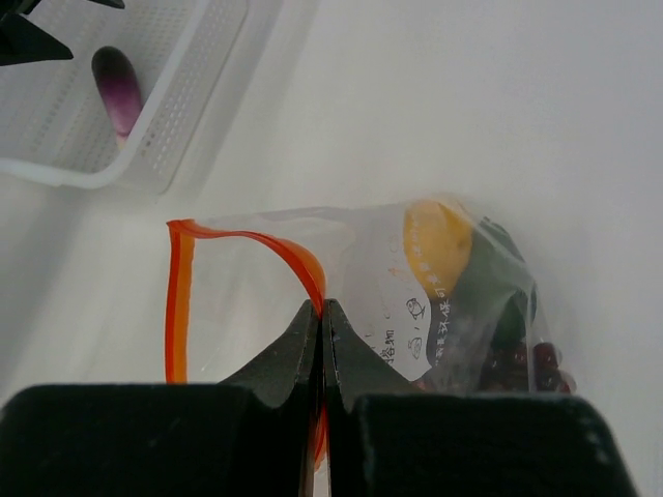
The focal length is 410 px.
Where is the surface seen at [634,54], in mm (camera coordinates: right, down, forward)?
(293, -191, 388)

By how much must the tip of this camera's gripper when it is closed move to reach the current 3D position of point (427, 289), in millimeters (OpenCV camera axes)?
(83, 11, 185)

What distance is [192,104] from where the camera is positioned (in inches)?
17.50

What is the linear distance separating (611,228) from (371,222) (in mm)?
207

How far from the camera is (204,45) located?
0.430m

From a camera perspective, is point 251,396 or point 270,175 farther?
point 270,175

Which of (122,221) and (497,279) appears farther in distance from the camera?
(122,221)

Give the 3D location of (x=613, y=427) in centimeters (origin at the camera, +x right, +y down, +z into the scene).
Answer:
(21.0, 13.1, 29.9)

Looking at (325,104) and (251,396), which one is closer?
(251,396)

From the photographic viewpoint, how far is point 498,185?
0.376 metres

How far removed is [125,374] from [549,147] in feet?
1.521

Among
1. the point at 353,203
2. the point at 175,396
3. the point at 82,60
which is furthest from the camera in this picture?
the point at 82,60

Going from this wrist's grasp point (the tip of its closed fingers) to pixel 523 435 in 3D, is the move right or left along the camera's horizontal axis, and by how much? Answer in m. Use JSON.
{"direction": "right", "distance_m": 0.019}

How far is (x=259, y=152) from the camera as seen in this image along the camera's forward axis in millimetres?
448

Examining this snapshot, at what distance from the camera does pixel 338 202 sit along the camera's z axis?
407 millimetres

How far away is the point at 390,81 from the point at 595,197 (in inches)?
9.20

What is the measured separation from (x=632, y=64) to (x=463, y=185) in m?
0.201

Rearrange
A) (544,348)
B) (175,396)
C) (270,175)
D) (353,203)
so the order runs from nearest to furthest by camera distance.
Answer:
(175,396) → (544,348) → (353,203) → (270,175)

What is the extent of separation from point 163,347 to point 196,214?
5.60 inches

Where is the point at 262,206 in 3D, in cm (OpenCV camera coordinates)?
(-7.2, -4.7, 42.5)

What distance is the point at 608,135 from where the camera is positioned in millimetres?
368

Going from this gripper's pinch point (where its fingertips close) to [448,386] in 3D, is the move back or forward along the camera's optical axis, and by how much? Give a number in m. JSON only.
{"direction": "forward", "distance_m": 0.161}

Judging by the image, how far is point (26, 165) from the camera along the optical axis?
0.370 m

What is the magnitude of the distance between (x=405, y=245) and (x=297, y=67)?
0.860ft

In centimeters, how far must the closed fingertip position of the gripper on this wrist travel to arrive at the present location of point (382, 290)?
20.9

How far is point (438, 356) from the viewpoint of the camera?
1.039ft

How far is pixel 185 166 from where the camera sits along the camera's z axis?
1.522 ft
